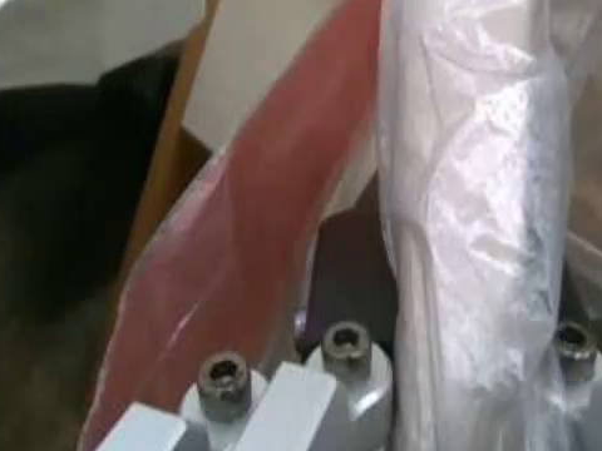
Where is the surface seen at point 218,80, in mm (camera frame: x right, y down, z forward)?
(-56, -75, 429)

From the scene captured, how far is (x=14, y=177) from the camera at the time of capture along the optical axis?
2.367 feet

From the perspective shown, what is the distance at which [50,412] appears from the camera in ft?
1.914

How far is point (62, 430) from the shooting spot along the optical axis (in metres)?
0.579

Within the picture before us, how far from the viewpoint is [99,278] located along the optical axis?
690mm

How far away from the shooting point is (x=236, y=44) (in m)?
0.413

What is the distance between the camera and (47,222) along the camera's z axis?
0.704 metres

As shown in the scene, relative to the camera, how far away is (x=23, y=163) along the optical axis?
739 millimetres

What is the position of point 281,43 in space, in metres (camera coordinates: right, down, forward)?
(-0.012, -0.089, 0.400)

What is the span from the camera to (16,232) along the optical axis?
68.1 cm

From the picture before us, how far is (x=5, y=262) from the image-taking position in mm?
652
